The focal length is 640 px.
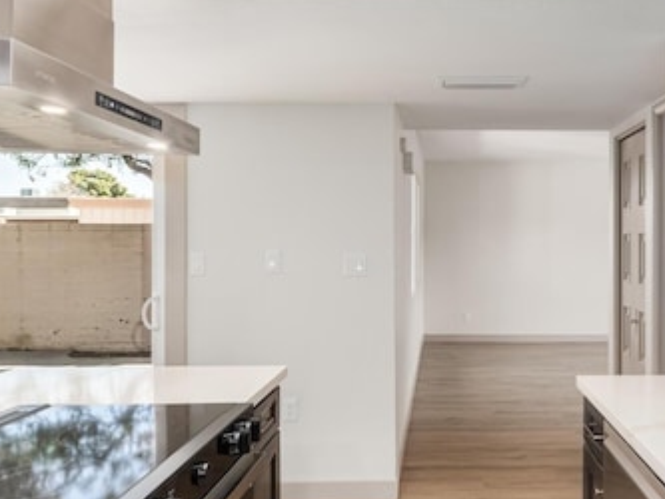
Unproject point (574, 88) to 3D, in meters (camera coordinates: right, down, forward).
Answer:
(1.19, -0.80, 3.01)

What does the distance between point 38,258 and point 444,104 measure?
7.65ft

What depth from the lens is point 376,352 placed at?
3546 millimetres

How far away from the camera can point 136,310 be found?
3.77 metres

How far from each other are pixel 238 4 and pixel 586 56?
4.41ft

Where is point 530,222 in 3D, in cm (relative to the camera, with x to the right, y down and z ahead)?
(261, -36, 812)

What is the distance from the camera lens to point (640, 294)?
3.68 meters

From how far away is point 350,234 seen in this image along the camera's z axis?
356 centimetres

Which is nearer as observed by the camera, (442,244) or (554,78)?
(554,78)

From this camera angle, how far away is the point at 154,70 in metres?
2.98

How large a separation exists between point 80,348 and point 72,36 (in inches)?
97.0

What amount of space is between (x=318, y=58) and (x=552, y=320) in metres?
6.42

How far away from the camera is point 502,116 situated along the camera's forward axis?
3845 mm

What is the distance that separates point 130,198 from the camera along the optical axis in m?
3.76

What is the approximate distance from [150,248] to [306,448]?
4.55 ft

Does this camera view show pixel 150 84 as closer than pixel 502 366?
Yes

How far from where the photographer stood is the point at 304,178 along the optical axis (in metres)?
3.58

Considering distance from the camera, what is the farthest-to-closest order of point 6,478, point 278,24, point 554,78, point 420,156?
point 420,156, point 554,78, point 278,24, point 6,478

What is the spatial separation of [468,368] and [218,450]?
5267 mm

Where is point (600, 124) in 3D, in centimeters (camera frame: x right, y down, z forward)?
(180, -84, 406)

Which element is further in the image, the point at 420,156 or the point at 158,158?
the point at 420,156

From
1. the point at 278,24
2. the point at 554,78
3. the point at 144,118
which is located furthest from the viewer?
the point at 554,78

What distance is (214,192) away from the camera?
3665 mm
